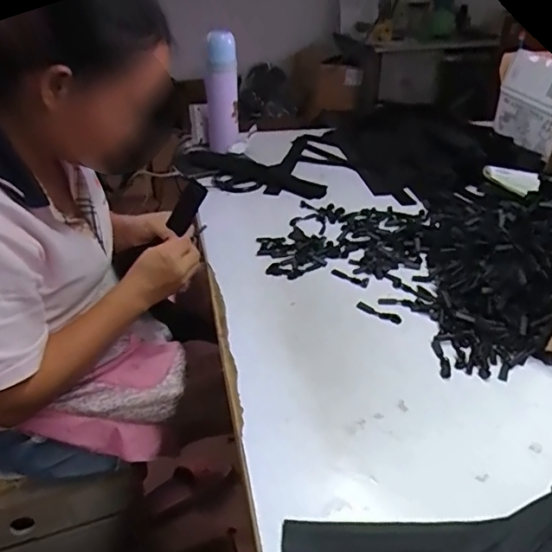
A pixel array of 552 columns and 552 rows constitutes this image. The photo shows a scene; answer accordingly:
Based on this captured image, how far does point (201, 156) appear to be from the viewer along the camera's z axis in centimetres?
117.1

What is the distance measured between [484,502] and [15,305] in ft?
1.64

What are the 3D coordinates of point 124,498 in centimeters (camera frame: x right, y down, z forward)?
(-24.2, 35.4, 83.6)

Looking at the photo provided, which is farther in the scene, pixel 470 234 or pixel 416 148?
pixel 416 148

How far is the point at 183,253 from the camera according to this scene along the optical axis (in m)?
0.70

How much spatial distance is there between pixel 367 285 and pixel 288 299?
0.11 m

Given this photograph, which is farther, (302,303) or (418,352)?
(302,303)

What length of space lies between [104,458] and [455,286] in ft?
1.76

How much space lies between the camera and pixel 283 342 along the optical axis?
0.61 m

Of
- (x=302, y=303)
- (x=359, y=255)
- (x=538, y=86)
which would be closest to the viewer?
(x=302, y=303)

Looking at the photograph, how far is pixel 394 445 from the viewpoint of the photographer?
0.50 m

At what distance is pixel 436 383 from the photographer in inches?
22.17

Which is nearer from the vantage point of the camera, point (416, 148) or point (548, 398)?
point (548, 398)

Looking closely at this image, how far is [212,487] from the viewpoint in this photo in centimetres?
129.8

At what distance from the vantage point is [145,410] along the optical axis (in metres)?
0.73

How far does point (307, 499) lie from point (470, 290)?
0.35 metres

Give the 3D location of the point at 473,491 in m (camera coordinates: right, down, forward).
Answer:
(0.171, 0.186, 0.454)

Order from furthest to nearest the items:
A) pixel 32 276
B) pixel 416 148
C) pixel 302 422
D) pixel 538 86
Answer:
pixel 538 86 → pixel 416 148 → pixel 32 276 → pixel 302 422

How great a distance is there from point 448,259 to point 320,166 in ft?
1.42

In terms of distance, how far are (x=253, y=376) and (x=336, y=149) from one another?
74.0 cm

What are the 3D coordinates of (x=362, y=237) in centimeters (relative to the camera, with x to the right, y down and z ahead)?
(13.5, -6.0, 82.4)

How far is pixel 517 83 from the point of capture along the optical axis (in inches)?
46.95

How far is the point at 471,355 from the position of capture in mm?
597
